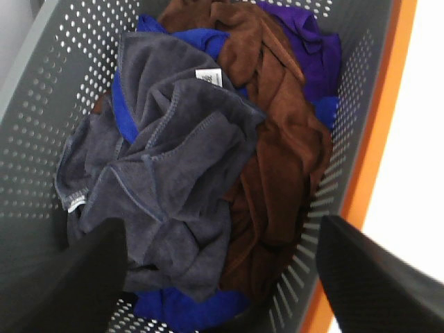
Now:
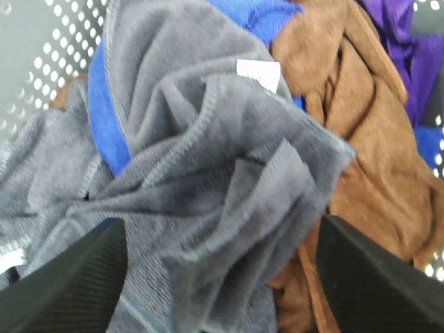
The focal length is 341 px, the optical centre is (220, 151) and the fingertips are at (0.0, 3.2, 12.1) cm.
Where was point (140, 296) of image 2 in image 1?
[147, 202]
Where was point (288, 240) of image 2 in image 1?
[231, 169]
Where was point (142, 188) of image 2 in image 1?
[145, 149]
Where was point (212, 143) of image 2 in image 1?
[181, 119]
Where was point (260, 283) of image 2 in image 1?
[218, 196]
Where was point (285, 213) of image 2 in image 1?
[223, 152]
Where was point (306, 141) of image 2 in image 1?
[237, 112]
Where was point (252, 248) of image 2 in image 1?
[205, 172]
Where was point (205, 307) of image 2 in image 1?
[180, 202]
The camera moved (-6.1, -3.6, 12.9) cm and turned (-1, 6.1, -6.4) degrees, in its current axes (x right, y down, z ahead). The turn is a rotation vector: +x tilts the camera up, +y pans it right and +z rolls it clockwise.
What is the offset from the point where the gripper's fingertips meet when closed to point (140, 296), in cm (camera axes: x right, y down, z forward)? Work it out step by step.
Match in image 1: (147, 202)
Lens distortion: small
Without the rotation = (147, 202) rotated by (1, -6.1, 6.4) degrees = (103, 187)
Parallax in y = 187 - 296 = -109 px
Pixels from centre = 187 - 151 = 36 px
Depth = (focal length * move down - pixels from centre * move ahead) / parallax = (341 * (-3.6) - 36 * 12.9) / (-109) = (-1227.6 - 464.4) / (-109) = -1692 / (-109) = 15.5 cm
Right of the camera = (x - centre x) * depth / focal length = (140 - 220) * 15.5 / 341 = -3.6 cm
Down from the camera = (y - centre y) * depth / focal length = (296 - 151) * 15.5 / 341 = 6.6 cm
Offset = (right, down, depth) - fingertips = (-3.6, 6.6, 15.5) - (0.0, 3.2, 12.1) = (-3.6, 3.4, 3.4) cm
Between the fingers? no
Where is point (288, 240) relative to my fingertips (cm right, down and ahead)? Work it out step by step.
Match in image 1: (231, 169)
Lens distortion: small
Without the rotation = (231, 169) rotated by (1, -6.1, 6.4) degrees = (193, 162)
Parallax in x = 193 - 288 = -95 px
Pixels from centre = 193 - 220 = -27 px
Depth = (focal length * move right - pixels from centre * move ahead) / parallax = (341 * (-6.1) - (-27) * 12.9) / (-95) = (-2080.1 - (-348.3)) / (-95) = -1731.8 / (-95) = 18.2 cm
Right of the camera = (x - centre x) * depth / focal length = (288 - 220) * 18.2 / 341 = 3.6 cm
Down from the camera = (y - centre y) * depth / focal length = (240 - 151) * 18.2 / 341 = 4.8 cm
Offset = (right, down, depth) - fingertips = (3.6, 4.8, 18.2) - (0.0, 3.2, 12.1) = (3.6, 1.6, 6.1) cm
Between the fingers? no
